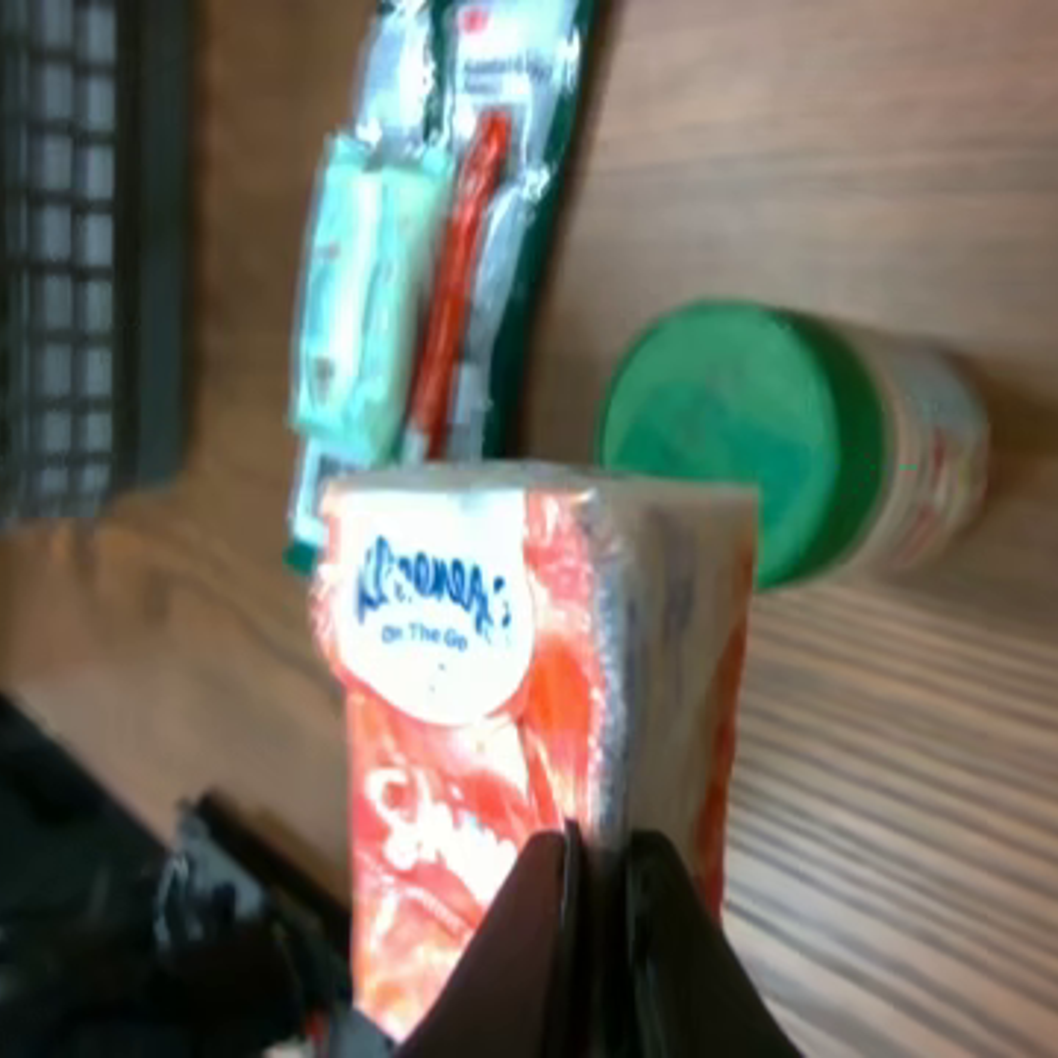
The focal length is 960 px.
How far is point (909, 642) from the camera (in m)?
0.268
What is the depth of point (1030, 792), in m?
0.247
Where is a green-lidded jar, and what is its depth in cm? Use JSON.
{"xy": [777, 401], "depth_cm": 19.4}
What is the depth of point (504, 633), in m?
0.098
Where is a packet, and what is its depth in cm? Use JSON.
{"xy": [530, 603], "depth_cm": 9.6}
